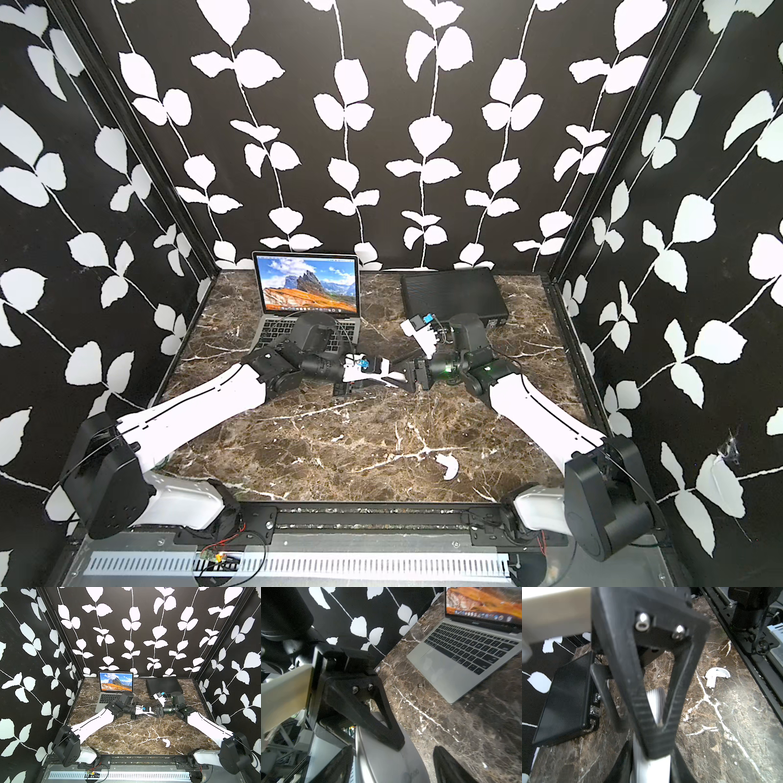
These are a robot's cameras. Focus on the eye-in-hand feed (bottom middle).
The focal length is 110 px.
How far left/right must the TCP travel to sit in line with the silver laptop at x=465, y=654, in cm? right by 21.1 cm
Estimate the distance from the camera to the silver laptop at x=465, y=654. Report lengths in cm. roughly 31.7 cm
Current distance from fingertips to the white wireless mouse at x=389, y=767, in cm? roughly 1.4 cm
